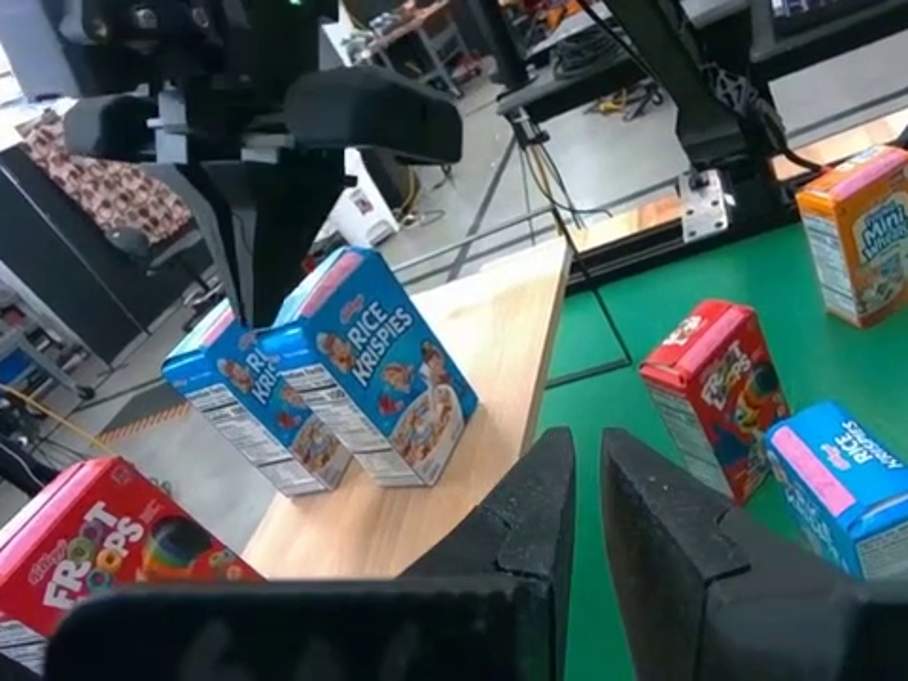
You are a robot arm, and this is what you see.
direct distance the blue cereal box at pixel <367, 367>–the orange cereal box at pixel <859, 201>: 36.2 centimeters.
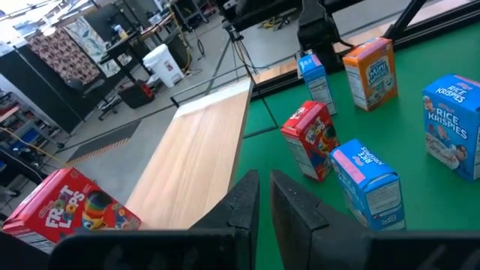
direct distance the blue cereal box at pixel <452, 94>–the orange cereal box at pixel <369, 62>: 17.8 centimeters.
